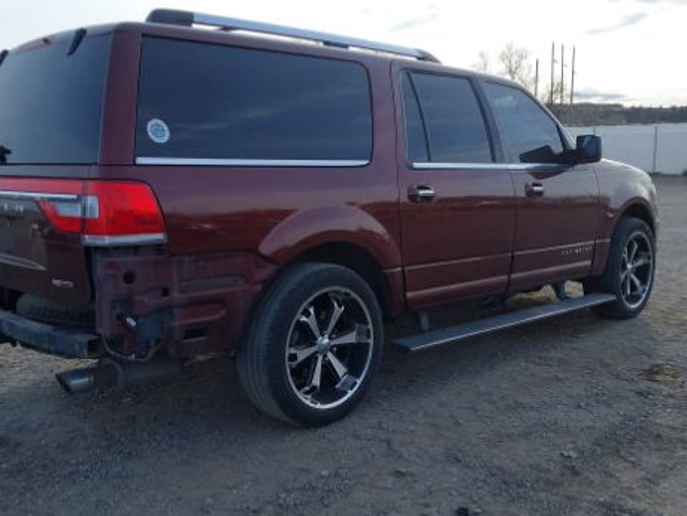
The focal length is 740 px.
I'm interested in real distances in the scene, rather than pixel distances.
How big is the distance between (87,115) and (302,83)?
1196 millimetres

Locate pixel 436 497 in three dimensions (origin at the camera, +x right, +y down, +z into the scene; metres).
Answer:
(0.41, 1.06, 3.27)

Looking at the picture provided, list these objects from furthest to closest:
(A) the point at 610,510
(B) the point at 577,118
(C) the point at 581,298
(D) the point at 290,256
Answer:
(B) the point at 577,118, (C) the point at 581,298, (D) the point at 290,256, (A) the point at 610,510

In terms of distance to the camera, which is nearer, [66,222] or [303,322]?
[66,222]

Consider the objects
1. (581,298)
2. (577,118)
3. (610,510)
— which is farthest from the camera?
(577,118)

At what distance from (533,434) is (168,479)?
190 cm

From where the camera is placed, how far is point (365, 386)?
4195 millimetres

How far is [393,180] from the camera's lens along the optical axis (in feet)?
14.0

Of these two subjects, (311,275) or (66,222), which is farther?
(311,275)

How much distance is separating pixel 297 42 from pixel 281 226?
1.07 meters

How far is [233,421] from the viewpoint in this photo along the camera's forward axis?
410 cm

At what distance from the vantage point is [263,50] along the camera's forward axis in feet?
12.4

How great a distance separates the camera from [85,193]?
10.3 ft

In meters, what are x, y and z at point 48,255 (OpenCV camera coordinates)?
(-1.35, -0.01, 3.35)

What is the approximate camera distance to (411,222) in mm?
4371

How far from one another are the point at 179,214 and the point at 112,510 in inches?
51.9

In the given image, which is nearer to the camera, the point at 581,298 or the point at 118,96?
the point at 118,96

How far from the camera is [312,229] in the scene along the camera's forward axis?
3.83 m

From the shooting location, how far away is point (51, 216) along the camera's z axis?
3266 mm

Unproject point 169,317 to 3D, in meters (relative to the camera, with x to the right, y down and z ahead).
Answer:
(-0.79, 0.27, 3.34)

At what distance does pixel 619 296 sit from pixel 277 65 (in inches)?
147

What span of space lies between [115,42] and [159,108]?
34cm

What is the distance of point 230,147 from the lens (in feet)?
11.7
